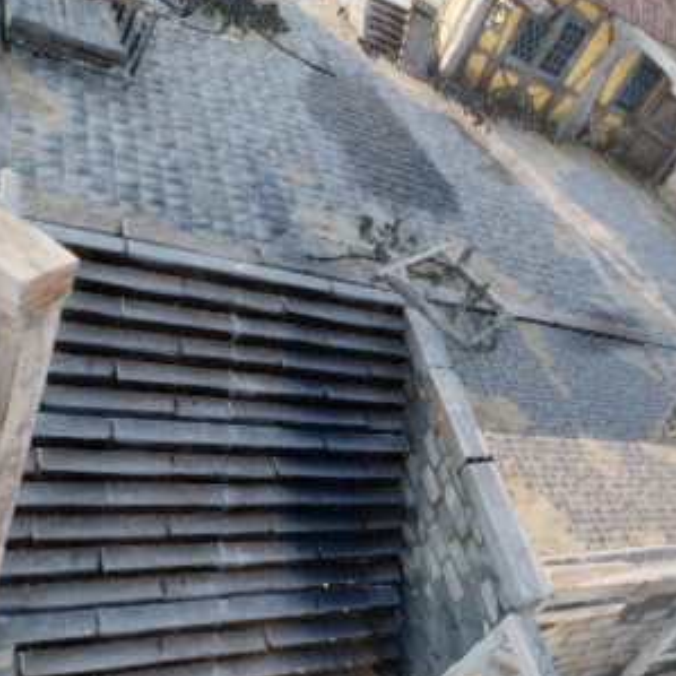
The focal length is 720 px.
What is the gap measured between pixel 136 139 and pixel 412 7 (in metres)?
8.78

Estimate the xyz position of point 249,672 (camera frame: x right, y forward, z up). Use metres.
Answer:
(-0.90, 7.81, -3.61)

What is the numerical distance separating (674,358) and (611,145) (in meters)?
8.31

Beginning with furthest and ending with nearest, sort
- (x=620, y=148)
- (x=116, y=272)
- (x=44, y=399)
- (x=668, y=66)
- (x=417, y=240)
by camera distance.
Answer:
(x=620, y=148), (x=668, y=66), (x=417, y=240), (x=116, y=272), (x=44, y=399)

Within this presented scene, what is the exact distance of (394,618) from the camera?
869 cm

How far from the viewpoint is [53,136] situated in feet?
29.2

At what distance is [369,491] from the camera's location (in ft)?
28.9

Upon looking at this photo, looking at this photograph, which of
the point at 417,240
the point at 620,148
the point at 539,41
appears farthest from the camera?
the point at 620,148

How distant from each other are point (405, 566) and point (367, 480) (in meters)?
1.16

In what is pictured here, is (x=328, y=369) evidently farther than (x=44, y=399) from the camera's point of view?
Yes

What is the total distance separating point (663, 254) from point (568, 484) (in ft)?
29.3

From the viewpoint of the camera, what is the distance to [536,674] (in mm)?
6345

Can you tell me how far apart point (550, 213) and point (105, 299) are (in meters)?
8.88

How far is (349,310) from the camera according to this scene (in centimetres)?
907

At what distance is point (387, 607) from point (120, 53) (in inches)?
300

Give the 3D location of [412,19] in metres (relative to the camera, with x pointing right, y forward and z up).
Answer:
(1.72, 15.96, 6.68)

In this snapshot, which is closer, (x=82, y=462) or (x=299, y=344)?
(x=82, y=462)

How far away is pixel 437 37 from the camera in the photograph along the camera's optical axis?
1614 centimetres

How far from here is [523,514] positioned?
24.4 ft

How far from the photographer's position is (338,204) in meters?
10.5

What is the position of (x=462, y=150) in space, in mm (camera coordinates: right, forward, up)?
(2455, 13958, 3536)

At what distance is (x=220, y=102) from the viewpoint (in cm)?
1111

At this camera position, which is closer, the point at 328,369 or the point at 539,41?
the point at 328,369
